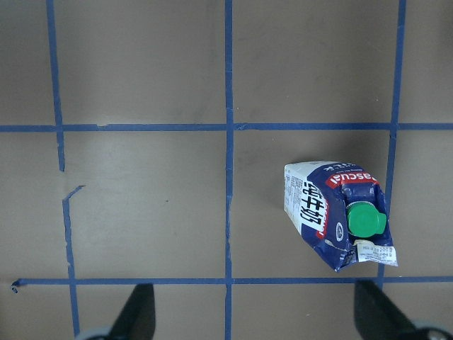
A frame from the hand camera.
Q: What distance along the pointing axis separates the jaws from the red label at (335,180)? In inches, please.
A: About 6.5in
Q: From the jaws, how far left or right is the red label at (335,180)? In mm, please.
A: 93mm right
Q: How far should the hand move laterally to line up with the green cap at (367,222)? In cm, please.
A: 11.5cm right
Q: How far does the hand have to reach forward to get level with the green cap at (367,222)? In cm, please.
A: About 14.1cm
